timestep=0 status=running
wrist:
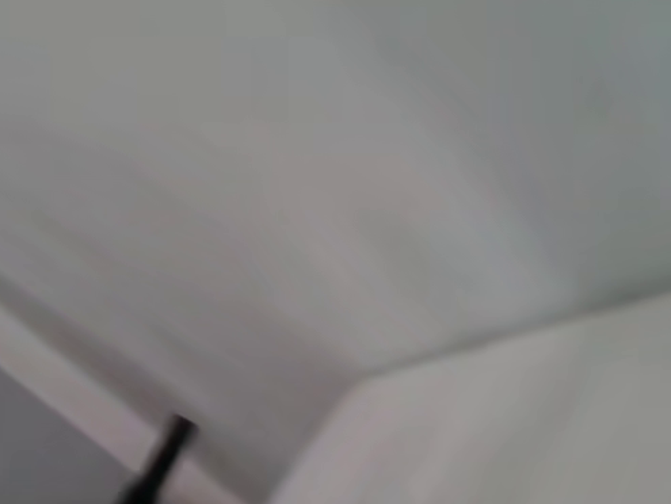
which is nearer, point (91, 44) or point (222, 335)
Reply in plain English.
Point (91, 44), I think.
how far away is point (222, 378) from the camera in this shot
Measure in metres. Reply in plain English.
Approximately 1.155 metres.
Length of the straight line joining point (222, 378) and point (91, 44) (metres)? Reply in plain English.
Approximately 0.554 metres.
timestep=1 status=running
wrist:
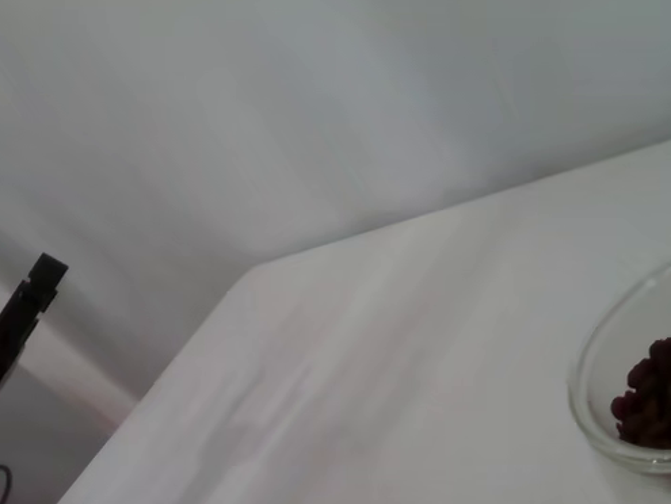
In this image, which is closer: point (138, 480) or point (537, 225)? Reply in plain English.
Point (537, 225), I think.
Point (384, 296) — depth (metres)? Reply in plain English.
0.566 metres, roughly.
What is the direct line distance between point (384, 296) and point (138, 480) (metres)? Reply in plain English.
Approximately 0.245 metres.
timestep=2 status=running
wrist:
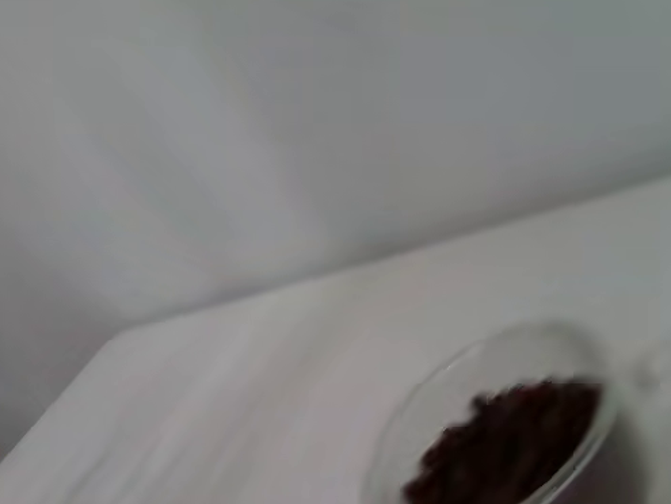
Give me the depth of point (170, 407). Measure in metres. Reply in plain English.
Roughly 0.607 metres.
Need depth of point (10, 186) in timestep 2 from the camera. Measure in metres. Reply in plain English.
That's 0.781 metres.
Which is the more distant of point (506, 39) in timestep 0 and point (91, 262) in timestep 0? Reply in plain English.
Point (91, 262) in timestep 0.
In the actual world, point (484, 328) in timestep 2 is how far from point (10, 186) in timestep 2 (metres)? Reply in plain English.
0.537 metres
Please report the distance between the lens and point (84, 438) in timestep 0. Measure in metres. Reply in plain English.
It's roughly 1.668 metres from the lens.
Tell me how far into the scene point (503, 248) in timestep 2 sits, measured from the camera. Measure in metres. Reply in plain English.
Roughly 0.478 metres from the viewpoint.
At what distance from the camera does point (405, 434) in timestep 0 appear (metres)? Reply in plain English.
About 0.694 metres from the camera.
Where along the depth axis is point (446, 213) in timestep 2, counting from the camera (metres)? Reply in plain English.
Roughly 0.536 metres from the viewpoint.
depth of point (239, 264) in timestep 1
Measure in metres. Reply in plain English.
I'd estimate 0.905 metres.
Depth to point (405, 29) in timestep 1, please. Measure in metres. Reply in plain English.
Somewhere near 0.530 metres.
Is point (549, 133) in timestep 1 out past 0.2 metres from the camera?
Yes.
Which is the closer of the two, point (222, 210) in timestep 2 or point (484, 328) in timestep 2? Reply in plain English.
Going with point (484, 328) in timestep 2.
